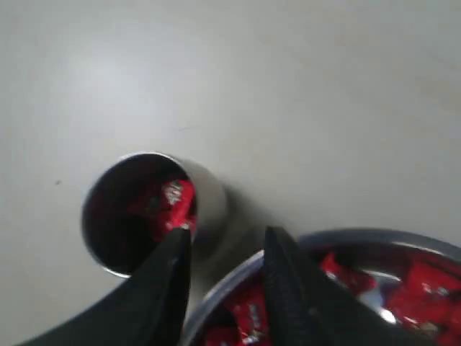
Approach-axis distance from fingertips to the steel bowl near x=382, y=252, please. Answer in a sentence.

Along the gripper's pointing direction, the steel bowl near x=382, y=252 lies ahead of the fingertips by 0.067 m.

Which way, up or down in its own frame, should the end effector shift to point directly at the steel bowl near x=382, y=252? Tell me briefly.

Move the gripper down.

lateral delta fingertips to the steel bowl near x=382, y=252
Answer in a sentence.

The off-center distance of the steel bowl near x=382, y=252 from the gripper centerline is 0.087 m right.

